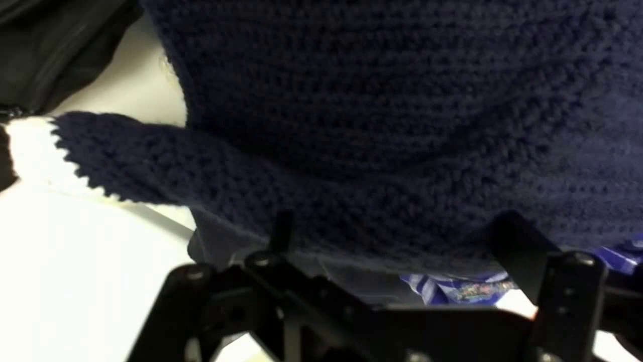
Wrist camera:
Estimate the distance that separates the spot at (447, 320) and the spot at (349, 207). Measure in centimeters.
I get 7.0 cm.
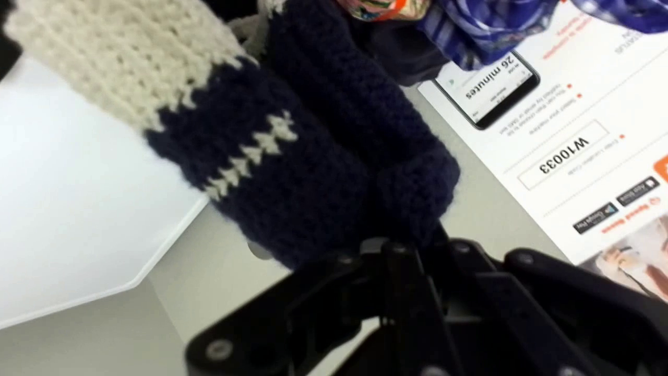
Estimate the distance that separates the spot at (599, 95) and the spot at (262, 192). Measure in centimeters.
I get 61.3 cm.
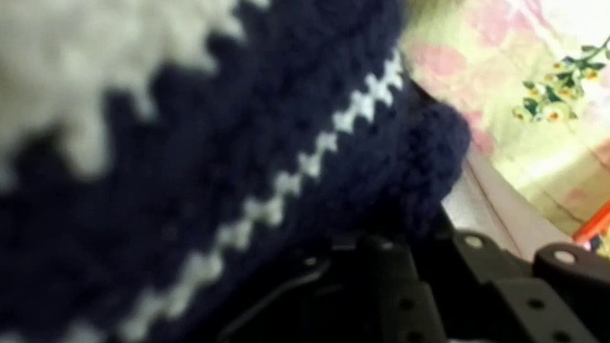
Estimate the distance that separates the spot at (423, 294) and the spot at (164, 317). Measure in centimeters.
I get 4.7 cm.
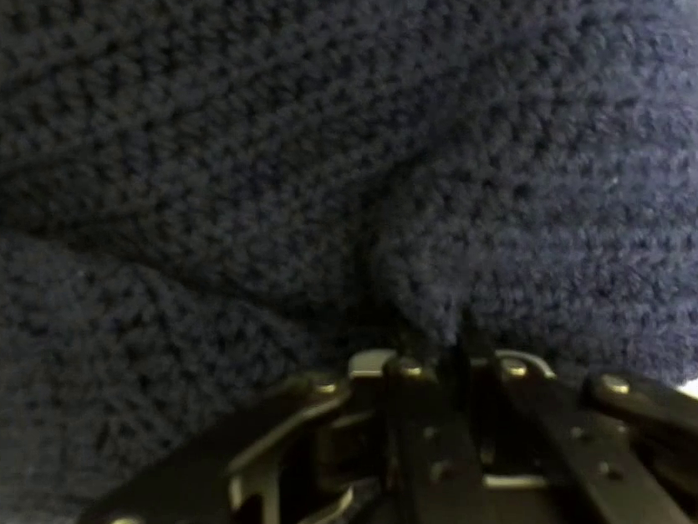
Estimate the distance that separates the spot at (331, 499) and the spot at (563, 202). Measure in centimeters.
I get 7.8 cm.
